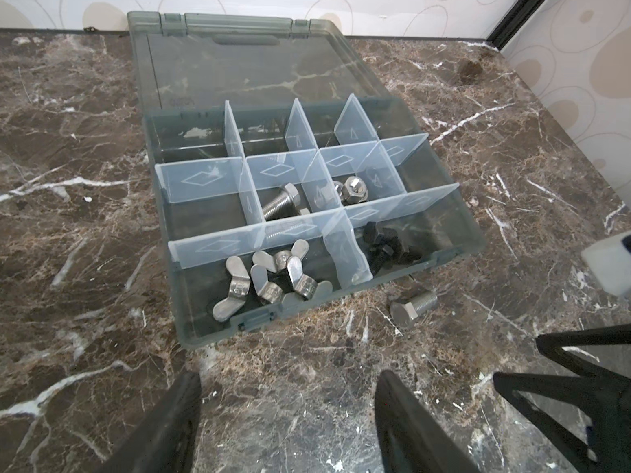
<question>The lid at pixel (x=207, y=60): lateral and vertical shift needed to align the TCP?</question>
<answer>left 0.104 meters, then up 0.113 meters</answer>
<question>From the fingertips, how far forward (along the gripper axis) is the silver screw at pixel (x=288, y=197)?</question>
<answer>0.199 meters</answer>
<question>Please state the horizontal and vertical adjustment that aligns the gripper's axis with the grey translucent plastic organiser box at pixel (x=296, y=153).</question>
<answer>right 0.009 meters, then up 0.032 meters</answer>
